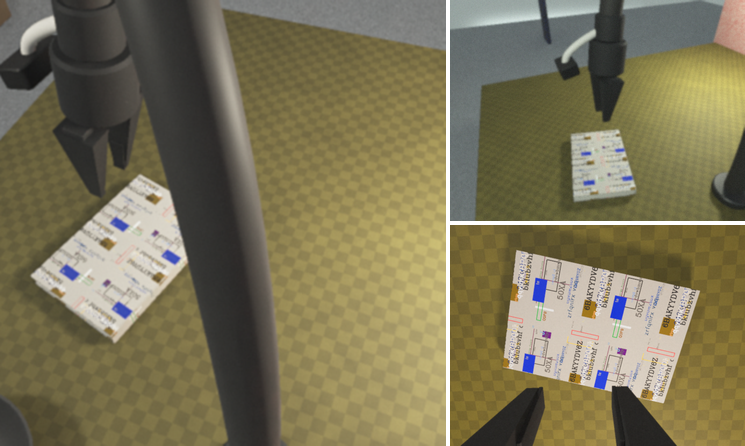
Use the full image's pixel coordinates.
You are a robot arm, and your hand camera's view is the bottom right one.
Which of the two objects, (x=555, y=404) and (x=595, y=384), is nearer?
(x=595, y=384)

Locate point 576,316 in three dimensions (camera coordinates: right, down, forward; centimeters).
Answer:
(-2.6, -2.2, 25.7)

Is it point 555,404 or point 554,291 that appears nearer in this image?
point 554,291

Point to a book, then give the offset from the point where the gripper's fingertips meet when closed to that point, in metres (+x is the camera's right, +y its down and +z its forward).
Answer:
(595, 326), offset (0.009, -0.047, 0.133)

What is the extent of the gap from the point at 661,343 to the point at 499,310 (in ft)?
0.692

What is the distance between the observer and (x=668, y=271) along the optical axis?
10.17 inches

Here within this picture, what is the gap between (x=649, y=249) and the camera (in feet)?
0.833

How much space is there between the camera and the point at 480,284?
0.901ft

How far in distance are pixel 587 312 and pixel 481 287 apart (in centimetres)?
14.2

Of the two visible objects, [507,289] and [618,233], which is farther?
[507,289]

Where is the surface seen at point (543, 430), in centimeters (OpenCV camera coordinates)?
(-8.0, 14.2, 31.9)

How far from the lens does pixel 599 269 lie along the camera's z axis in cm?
24.3

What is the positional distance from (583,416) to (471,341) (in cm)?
18.8

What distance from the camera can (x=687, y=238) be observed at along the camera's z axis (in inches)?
9.80

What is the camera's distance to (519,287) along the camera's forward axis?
0.830 ft

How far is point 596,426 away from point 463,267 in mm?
279

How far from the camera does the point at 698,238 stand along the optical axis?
248 mm

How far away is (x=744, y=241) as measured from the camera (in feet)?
0.808
